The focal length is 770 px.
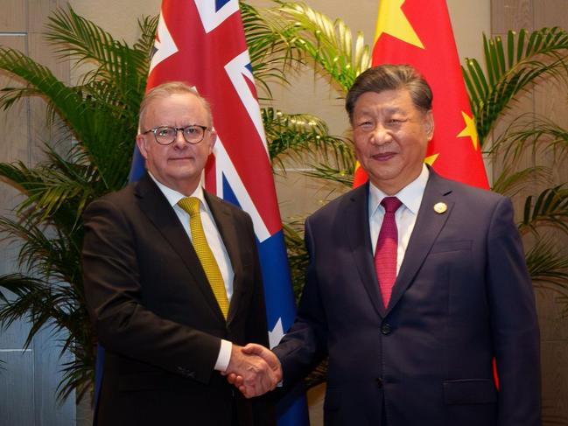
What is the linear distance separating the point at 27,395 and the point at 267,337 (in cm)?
279

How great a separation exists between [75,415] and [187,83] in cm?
279

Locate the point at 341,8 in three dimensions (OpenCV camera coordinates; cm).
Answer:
(38, -134, 501)

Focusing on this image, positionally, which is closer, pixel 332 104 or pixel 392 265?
pixel 392 265

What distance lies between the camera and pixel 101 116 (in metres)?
3.74

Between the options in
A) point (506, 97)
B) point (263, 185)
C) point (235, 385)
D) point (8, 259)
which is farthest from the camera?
point (8, 259)

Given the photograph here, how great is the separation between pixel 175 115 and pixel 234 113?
0.74 m

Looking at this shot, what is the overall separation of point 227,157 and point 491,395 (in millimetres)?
1438

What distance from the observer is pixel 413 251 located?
2.28 m

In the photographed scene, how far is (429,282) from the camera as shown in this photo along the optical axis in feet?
7.34

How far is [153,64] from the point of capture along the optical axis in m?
3.14

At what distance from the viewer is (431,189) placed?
242 centimetres

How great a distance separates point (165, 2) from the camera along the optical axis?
125 inches

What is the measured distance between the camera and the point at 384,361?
2.24 metres

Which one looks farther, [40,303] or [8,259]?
[8,259]

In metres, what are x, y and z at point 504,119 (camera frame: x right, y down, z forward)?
(1.44, -0.61, 5.00)

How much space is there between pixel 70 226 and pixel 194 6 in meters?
1.39

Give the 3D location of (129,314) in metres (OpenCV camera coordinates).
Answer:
(-0.44, 0.29, 2.16)

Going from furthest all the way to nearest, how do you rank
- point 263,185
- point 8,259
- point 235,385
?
point 8,259 > point 263,185 > point 235,385

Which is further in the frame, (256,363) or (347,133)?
(347,133)

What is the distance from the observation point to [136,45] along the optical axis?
451cm

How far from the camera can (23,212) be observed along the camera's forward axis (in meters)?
4.76

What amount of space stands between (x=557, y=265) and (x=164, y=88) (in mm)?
2587
